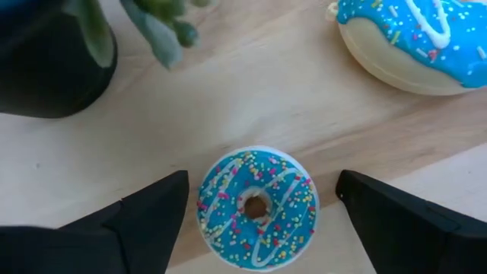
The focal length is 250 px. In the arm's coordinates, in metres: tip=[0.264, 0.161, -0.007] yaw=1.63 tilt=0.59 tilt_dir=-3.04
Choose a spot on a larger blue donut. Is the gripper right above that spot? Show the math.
Larger blue donut: pixel (415, 38)
Spot straight below the gripper: (267, 183)
Offset right in the image ≈ 0.064 m
Offset up in the image ≈ 0.059 m
Image right, in the arm's axes = (cos(yaw), sin(yaw)) = (cos(1.63), sin(1.63)) = (-0.059, 0.998)
Image up, in the arm's axes = (-sin(yaw), cos(yaw)) = (-0.998, -0.059)
Move = offset right * image right + offset up * image up = 0.064 * (-0.059, 0.998) + 0.059 * (-0.998, -0.059) = (-0.063, 0.060) m
Target = tip + move = (0.264, 0.161) + (-0.063, 0.060) = (0.201, 0.221) m
Length of the move = sqrt((-0.063)^2 + 0.060^2) = 0.087 m
Lined up (within 0.02 m)? 0.087 >= 0.02, so no
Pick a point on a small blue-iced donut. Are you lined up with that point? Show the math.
Small blue-iced donut: pixel (256, 207)
Spot straight below the gripper: (267, 183)
Offset right in the image ≈ -0.006 m
Offset up in the image ≈ -0.011 m
Image right, in the arm's axes = (cos(yaw), sin(yaw)) = (cos(1.63), sin(1.63)) = (-0.059, 0.998)
Image up, in the arm's axes = (-sin(yaw), cos(yaw)) = (-0.998, -0.059)
Move = offset right * image right + offset up * image up = -0.006 * (-0.059, 0.998) + (-0.011) * (-0.998, -0.059) = (0.011, -0.005) m
Target = tip + move = (0.264, 0.161) + (0.011, -0.005) = (0.275, 0.156) m
Length of the move = sqrt(0.011^2 + (-0.005)^2) = 0.012 m
Lined up (within 0.02 m)? 0.012 < 0.02, so yes
